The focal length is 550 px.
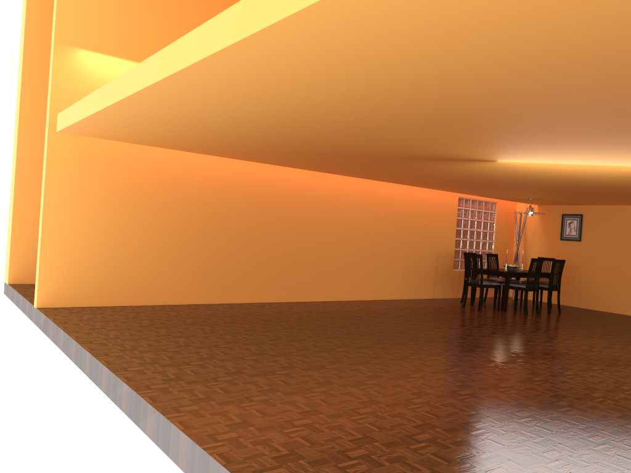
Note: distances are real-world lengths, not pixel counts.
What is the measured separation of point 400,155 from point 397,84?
2.37 m

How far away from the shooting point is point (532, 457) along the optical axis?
2.48m

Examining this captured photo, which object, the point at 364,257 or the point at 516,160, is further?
the point at 364,257

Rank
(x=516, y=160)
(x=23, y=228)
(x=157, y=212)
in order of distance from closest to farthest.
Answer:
(x=516, y=160)
(x=157, y=212)
(x=23, y=228)

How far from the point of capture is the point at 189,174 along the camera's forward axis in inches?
250

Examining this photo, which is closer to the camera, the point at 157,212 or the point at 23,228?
the point at 157,212

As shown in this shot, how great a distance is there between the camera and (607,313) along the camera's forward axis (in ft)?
28.2

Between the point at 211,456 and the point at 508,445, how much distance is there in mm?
1398

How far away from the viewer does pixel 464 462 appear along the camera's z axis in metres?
2.37

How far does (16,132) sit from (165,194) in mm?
2583

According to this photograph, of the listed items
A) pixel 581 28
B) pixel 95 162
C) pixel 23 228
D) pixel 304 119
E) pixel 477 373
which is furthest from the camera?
pixel 23 228

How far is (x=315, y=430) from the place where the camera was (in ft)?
8.61

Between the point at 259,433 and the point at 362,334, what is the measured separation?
2793mm

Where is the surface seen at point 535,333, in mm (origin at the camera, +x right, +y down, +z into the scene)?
(2446, 1077, 6066)

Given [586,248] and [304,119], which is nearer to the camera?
[304,119]

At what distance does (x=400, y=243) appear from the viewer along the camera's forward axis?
27.7ft

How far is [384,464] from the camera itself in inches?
90.4

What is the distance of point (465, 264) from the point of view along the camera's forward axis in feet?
28.1

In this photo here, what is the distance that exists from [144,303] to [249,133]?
8.75 feet

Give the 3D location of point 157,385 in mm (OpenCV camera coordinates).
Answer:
(-914, 864, 3161)

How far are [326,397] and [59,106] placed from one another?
4163mm

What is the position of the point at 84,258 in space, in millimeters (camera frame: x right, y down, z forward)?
(-2407, 228, 5699)

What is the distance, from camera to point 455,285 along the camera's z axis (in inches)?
364
